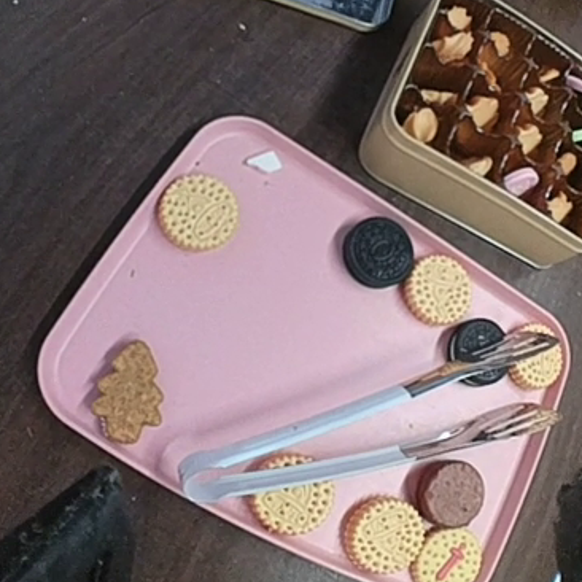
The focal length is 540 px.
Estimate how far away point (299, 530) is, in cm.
26.5
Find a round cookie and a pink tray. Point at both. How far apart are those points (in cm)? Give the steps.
Round cookie: pixel (196, 210), depth: about 30.9 cm
Pink tray: pixel (259, 329), depth: about 30.8 cm
Offset across the image: about 8.0 cm
Depth offset = 30.9 - 30.8 = 0.1 cm
Total distance = sqrt(offset across the image^2 + depth offset^2) = sqrt(8.0^2 + 0.1^2) = 8.0 cm
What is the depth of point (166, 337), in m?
0.289
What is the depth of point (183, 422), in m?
0.276
